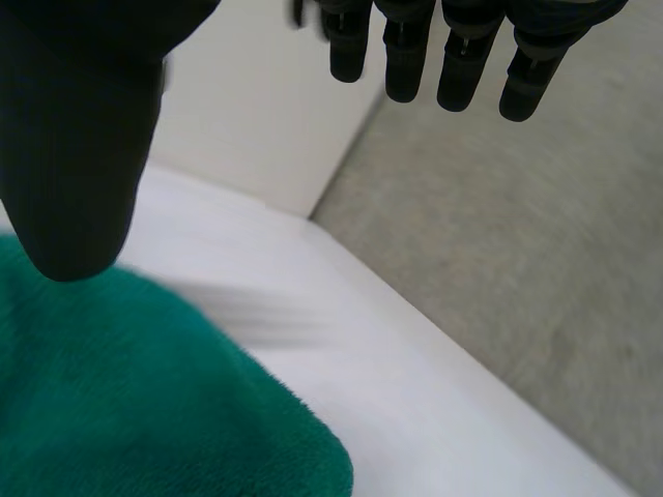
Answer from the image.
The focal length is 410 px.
<question>the desk seen at column 414, row 393 vs the spot at column 312, row 108, which is further away
Tell me briefly.</question>
<answer>The farther one is the spot at column 312, row 108.</answer>
<question>Say the depth of the spot at column 490, row 257. Tell me briefly.</question>
<answer>Roughly 71.7 cm.</answer>
<question>Depth reading at the spot at column 558, row 407? Tell me briefly.</question>
<answer>Somewhere near 60.8 cm.</answer>
